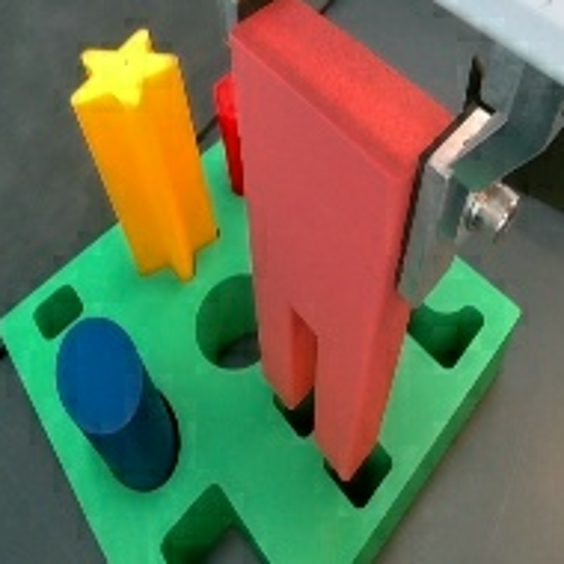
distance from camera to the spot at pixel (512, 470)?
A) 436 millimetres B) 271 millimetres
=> B)
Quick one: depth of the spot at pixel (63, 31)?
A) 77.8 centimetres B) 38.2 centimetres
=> B)
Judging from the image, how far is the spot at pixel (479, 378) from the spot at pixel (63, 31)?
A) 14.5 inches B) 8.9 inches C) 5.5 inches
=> A)
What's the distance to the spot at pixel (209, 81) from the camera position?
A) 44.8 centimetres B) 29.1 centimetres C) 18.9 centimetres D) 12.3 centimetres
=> A)
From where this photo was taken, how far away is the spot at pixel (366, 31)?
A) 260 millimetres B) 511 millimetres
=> B)
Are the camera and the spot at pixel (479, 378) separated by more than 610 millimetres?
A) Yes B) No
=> B)
